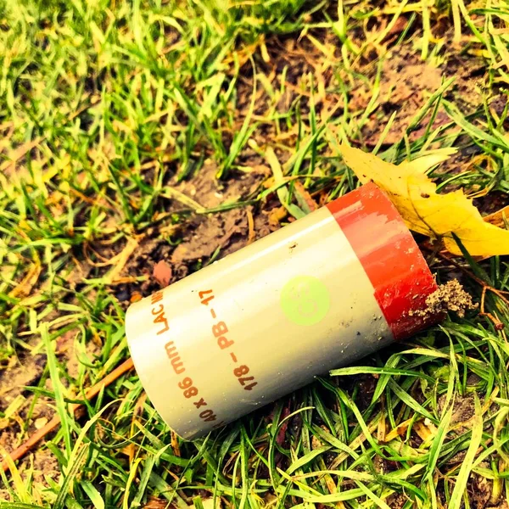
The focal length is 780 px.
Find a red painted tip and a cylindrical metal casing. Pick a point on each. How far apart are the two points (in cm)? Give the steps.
Red painted tip: at (388, 258), depth ≈ 20.1 cm
Cylindrical metal casing: at (281, 314), depth ≈ 20.5 cm
Offset in the image plane ≈ 3.1 cm
Depth offset = 20.5 - 20.1 = 0.4 cm
Total distance = √(offset in the image plane² + depth offset²) = √(3.1² + 0.4²) = 3.1 cm
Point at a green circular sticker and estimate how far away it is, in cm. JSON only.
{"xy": [304, 300], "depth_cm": 20.5}
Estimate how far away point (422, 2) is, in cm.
26.3
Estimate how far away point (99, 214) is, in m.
0.274
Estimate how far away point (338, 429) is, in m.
0.227
